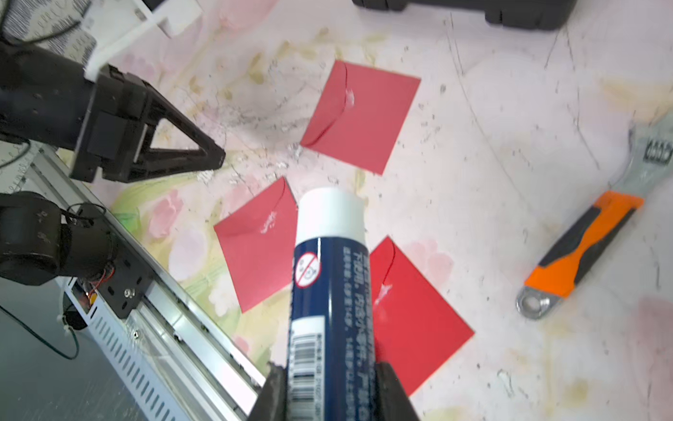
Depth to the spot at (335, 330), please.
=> about 9 cm
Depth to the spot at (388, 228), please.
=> about 33 cm
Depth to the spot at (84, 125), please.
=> about 19 cm
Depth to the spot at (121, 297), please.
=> about 42 cm
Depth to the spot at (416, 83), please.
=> about 35 cm
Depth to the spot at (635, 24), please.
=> about 29 cm
